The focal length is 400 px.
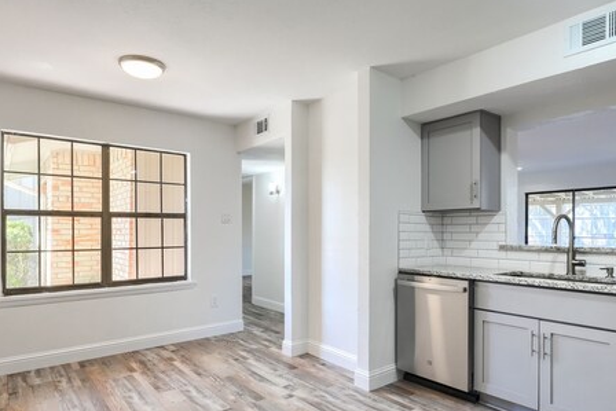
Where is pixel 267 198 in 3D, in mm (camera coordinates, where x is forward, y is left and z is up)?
(6567, 652, 94)

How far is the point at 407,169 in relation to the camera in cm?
342

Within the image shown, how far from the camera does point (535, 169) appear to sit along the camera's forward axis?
21.4 feet

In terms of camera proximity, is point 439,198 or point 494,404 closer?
point 494,404

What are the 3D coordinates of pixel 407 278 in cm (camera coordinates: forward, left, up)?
(317, -81, -60)

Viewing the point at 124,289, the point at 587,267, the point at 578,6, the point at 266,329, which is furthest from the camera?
the point at 266,329

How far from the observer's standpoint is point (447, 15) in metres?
2.44

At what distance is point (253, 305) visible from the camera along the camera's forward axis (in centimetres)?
648

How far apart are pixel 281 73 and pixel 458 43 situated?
137 cm

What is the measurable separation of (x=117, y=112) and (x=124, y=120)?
10 centimetres

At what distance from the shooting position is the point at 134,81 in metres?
3.57

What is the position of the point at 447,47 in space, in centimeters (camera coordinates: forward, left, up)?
(284, -98, 109)

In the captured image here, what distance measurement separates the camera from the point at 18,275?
369 centimetres

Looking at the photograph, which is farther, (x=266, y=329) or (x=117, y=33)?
(x=266, y=329)

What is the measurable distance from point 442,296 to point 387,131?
1.38 metres

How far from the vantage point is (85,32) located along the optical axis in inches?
106

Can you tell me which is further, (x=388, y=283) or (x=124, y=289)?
(x=124, y=289)

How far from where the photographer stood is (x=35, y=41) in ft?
9.32

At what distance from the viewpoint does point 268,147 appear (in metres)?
4.60

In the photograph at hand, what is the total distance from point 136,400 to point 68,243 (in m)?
1.87

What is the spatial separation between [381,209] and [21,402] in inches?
119

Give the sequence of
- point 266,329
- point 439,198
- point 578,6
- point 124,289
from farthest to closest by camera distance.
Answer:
1. point 266,329
2. point 124,289
3. point 439,198
4. point 578,6

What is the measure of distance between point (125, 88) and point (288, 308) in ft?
8.34
